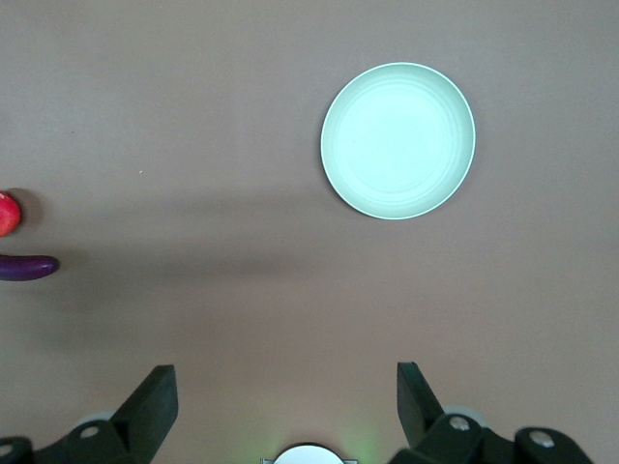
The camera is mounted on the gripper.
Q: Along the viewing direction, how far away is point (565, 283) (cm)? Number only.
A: 60.6
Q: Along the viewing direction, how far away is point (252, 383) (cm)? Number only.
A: 67.2
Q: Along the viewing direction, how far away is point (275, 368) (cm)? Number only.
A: 66.3
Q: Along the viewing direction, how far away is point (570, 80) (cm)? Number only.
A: 53.6
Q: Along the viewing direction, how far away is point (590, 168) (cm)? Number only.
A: 56.2
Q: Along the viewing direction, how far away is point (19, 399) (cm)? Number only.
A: 69.7
